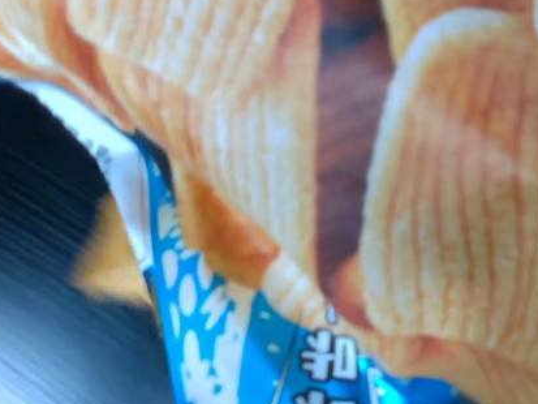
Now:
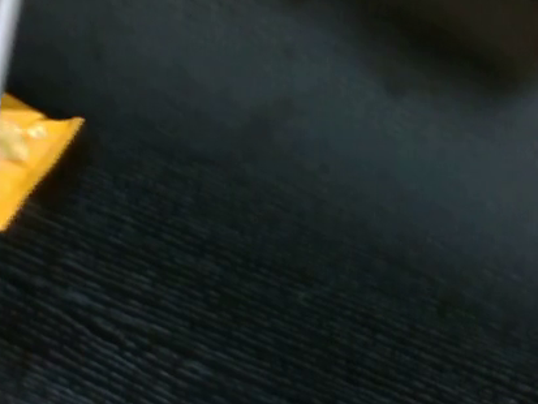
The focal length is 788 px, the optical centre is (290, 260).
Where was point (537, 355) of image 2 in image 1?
out of view
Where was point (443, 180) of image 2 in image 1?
out of view
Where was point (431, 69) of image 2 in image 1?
out of view
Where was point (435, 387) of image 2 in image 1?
out of view
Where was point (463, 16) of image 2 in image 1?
out of view
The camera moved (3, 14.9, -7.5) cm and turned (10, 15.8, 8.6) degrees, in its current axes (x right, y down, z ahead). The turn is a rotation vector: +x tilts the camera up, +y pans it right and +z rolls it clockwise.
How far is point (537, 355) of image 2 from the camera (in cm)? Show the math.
In image 1: out of view, so can't triangulate
Depth ≈ 47.1 cm
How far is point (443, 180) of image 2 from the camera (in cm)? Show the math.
In image 1: out of view, so can't triangulate
Depth ≈ 47.2 cm
